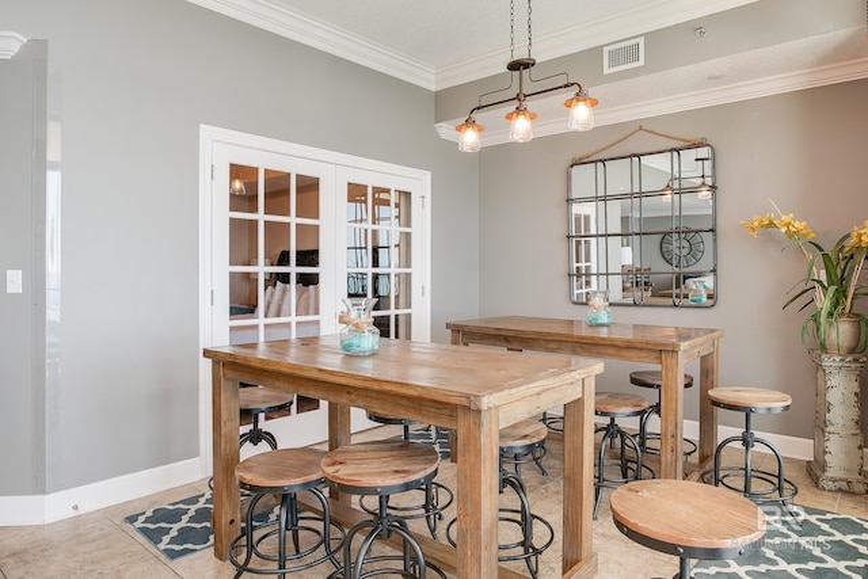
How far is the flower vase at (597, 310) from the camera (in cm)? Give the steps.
Opposite edges: (599, 290), (599, 325)
Actual size ≈ 22.1 cm
Size in the image = 325 − 290 = 35 px
Focal length ≈ 550 px
Distance from the camera = focal length × actual size / size in the image = 550 × 22.1 / 35 = 347.3 cm
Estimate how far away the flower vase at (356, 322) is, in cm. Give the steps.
Opposite edges: (359, 297), (358, 355)
Actual size ≈ 23.6 cm
Size in the image = √((359 − 358)² + (355 − 297)²) = 58 px
Distance from the camera = focal length × actual size / size in the image = 550 × 23.6 / 58 = 223.8 cm
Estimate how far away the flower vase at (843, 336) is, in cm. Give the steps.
Opposite edges: (824, 337), (862, 337)
Actual size ≈ 21.4 cm
Size in the image = 862 − 824 = 38 px
Distance from the camera = focal length × actual size / size in the image = 550 × 21.4 / 38 = 309.7 cm
